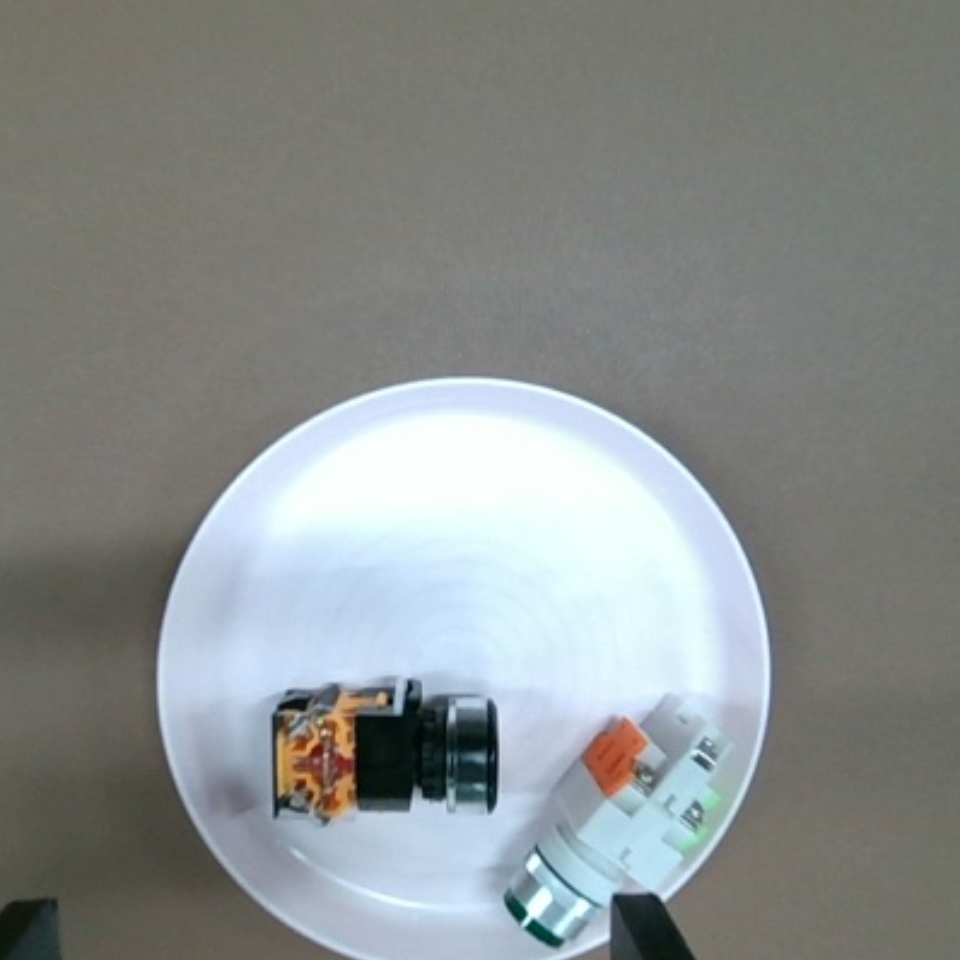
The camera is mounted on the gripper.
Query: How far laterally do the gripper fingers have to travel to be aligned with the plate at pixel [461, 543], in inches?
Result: 1.3 in to the right
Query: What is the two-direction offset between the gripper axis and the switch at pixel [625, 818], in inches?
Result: 3.1 in to the right; 0.9 in down
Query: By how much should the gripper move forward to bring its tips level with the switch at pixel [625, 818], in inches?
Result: About 4.0 in
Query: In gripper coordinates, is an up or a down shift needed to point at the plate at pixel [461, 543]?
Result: Up
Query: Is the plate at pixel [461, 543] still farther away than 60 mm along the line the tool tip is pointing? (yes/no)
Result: Yes
